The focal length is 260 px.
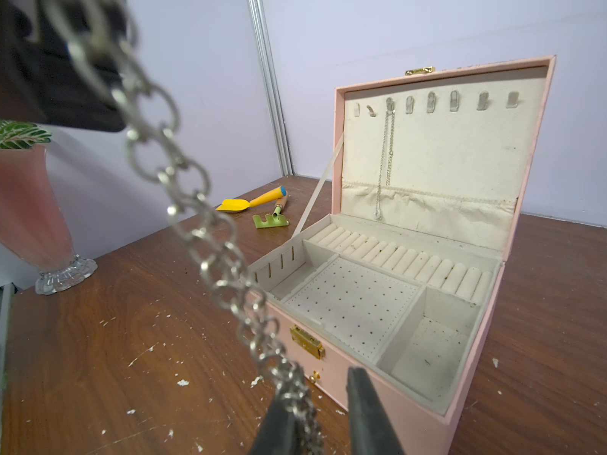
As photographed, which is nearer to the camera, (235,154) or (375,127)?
(375,127)

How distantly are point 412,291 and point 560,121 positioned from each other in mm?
414

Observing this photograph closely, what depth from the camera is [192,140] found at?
697 millimetres

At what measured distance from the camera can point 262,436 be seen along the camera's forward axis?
0.215ft

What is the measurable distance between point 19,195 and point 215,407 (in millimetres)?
452

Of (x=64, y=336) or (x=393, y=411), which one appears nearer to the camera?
(x=393, y=411)

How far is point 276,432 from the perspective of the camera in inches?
2.61

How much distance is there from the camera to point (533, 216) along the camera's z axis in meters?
0.464

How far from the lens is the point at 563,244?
15.02 inches

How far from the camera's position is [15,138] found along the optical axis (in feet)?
1.333

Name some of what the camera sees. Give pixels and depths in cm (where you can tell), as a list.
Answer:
- jewelry chain (218, 272)
- opened jewelry box (431, 349): 24.4 cm

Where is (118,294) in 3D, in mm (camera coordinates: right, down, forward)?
(-328, 112, 464)

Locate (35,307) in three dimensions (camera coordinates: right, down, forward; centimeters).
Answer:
(-48.0, 13.3, 47.3)

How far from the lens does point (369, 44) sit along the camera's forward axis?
572mm

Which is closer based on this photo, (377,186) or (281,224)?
(377,186)

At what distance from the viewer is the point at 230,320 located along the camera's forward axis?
0.365 m

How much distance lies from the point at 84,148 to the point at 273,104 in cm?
50.5

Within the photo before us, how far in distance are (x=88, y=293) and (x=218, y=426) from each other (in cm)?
39.7
